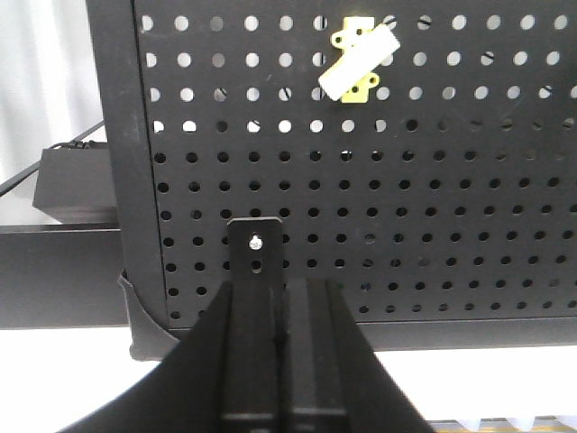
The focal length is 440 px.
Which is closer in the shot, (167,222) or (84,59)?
(167,222)

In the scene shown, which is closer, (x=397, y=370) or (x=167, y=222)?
(x=167, y=222)

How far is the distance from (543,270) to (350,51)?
171mm

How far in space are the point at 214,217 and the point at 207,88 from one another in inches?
2.68

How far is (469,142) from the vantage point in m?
0.227

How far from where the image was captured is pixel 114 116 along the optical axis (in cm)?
21.6

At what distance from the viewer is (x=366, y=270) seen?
0.831 ft

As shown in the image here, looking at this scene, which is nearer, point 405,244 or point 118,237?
point 405,244

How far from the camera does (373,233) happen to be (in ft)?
0.802

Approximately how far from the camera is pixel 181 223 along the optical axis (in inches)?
9.42

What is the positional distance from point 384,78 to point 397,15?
2.8 cm

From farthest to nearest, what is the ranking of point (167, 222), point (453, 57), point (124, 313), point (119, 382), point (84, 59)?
point (84, 59) → point (124, 313) → point (119, 382) → point (167, 222) → point (453, 57)

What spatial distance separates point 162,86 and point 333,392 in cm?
17.6

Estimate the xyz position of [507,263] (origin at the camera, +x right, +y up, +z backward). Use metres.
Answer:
(0.129, -0.038, -0.255)

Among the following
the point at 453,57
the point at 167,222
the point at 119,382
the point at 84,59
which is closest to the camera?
the point at 453,57

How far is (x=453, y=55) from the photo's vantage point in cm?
21.2

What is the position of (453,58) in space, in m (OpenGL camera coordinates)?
(0.082, 0.066, -0.212)

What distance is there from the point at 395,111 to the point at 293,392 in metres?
0.173

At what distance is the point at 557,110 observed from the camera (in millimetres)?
222

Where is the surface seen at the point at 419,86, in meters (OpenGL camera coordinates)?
(0.068, 0.053, -0.215)

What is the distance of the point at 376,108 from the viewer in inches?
8.61

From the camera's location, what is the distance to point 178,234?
242 mm

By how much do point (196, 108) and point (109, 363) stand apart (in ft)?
0.549
